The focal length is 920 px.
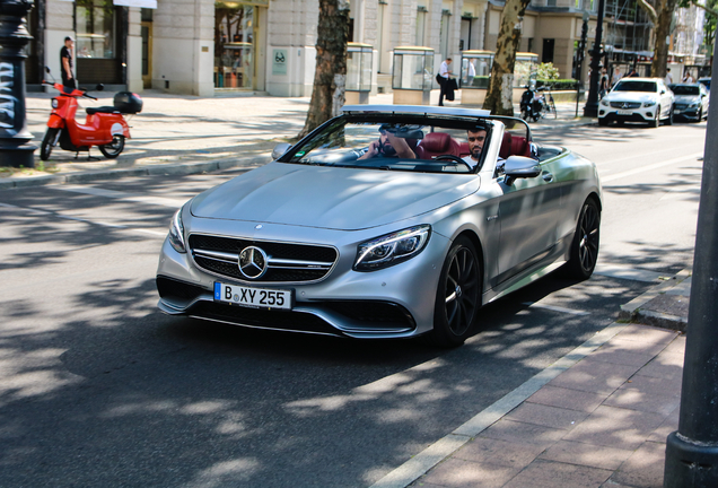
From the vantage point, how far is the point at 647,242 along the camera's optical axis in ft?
33.2

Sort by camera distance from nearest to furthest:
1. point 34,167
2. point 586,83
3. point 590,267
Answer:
point 590,267, point 34,167, point 586,83

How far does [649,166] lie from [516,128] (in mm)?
11976

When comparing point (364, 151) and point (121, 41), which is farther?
point (121, 41)

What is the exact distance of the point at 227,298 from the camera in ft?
17.4

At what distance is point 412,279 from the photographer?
17.0 feet

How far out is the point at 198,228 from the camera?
18.0ft

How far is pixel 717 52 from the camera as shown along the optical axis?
11.1ft

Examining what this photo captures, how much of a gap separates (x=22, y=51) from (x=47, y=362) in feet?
29.4

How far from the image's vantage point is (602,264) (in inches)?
346

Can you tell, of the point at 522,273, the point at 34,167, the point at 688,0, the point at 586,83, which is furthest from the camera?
the point at 586,83

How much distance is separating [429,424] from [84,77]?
2781cm

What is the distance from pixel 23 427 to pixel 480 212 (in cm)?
305

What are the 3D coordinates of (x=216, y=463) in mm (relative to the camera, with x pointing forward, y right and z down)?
(3953, -616, 947)

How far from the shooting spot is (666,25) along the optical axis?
42156 mm

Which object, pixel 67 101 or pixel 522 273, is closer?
pixel 522 273

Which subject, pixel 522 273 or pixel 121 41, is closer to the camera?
pixel 522 273

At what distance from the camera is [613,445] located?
4.14 meters

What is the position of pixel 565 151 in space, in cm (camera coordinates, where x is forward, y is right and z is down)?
(807, 181, -81)

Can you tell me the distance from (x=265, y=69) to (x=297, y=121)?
12110 mm

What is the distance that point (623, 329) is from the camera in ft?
20.2

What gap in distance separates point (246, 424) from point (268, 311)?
96cm

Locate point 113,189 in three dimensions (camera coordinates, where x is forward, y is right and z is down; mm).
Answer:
(12711, -3407, -760)
